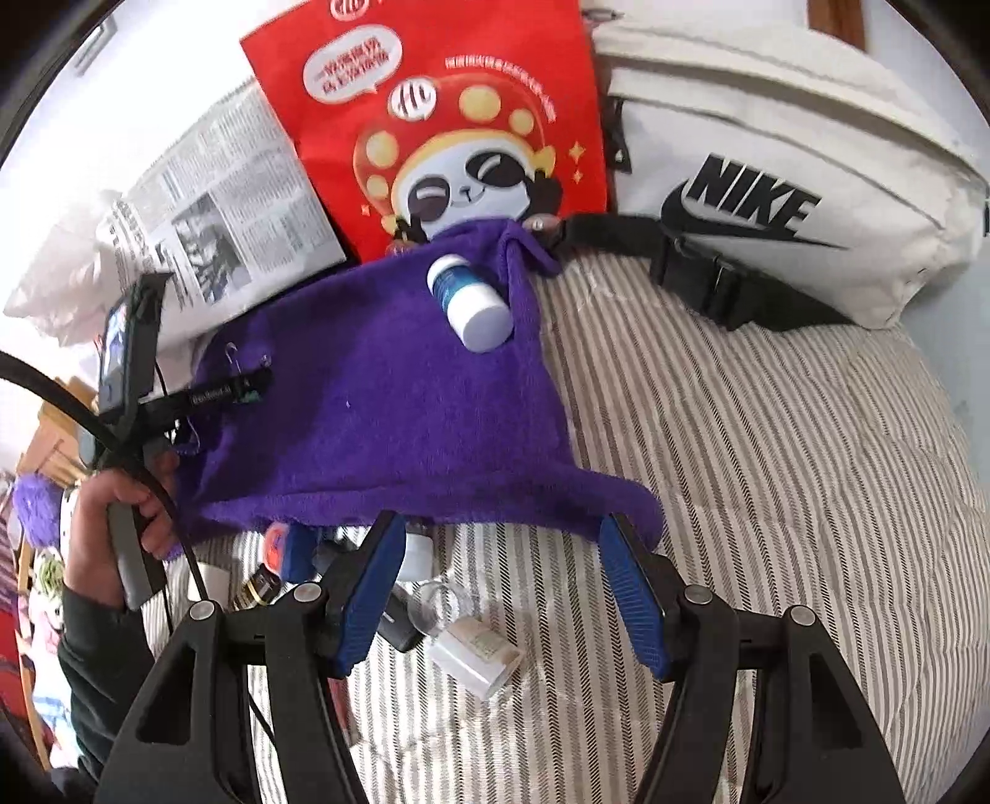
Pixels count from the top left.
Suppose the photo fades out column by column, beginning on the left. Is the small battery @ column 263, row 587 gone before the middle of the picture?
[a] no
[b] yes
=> b
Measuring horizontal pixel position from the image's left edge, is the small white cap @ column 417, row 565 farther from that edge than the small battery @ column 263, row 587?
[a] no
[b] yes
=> b
